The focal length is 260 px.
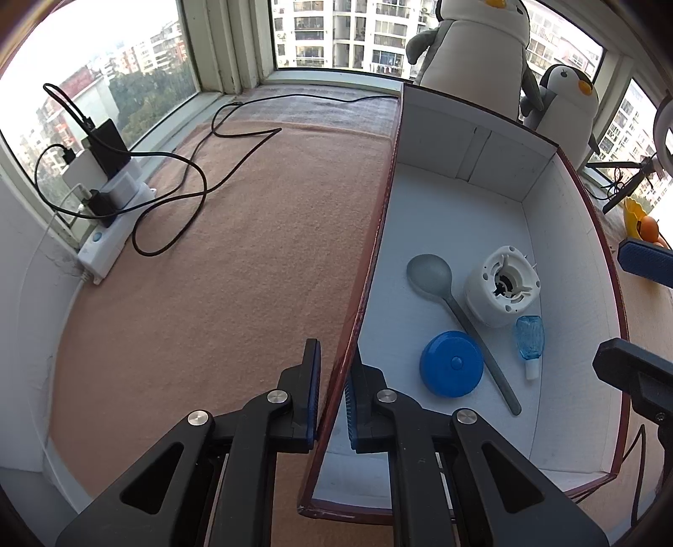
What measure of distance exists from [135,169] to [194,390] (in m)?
0.269

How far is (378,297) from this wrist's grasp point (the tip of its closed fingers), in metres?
0.082

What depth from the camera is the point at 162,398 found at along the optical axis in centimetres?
15.9

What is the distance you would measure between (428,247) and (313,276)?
10.8 centimetres

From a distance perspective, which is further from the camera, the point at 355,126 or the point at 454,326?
the point at 355,126

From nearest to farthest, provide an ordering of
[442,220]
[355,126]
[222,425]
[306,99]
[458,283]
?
[222,425] < [458,283] < [442,220] < [355,126] < [306,99]

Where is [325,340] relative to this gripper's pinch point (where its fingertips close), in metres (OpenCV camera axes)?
(-0.004, 0.009, 0.056)

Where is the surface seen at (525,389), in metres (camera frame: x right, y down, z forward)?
(0.169, 0.095, 0.162)

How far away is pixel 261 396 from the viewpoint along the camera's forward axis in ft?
0.256

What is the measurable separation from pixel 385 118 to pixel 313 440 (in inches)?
16.36

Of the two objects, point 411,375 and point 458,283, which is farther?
point 458,283

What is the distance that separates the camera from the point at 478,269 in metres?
0.165

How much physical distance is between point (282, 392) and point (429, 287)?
16.2cm

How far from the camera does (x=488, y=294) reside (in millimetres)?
156

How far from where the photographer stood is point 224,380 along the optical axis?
6.71 inches

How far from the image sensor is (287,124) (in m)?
0.321

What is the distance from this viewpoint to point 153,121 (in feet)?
0.969

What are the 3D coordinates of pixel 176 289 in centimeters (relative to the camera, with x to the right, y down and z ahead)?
(-13.9, 0.8, 20.3)

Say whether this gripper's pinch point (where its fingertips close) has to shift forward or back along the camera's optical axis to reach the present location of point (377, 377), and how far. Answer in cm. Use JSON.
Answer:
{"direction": "back", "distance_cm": 4.0}

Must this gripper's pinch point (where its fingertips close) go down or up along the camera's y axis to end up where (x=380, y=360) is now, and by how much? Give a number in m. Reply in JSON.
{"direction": "down", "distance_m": 0.023}

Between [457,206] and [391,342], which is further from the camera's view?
[457,206]

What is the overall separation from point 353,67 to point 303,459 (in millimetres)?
589

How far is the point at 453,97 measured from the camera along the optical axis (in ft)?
0.609

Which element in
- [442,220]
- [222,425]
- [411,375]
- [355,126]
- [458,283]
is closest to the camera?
[222,425]

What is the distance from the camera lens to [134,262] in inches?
8.49

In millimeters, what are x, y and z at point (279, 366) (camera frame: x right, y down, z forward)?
(-37, 62, 177)

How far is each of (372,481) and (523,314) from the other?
0.639 feet
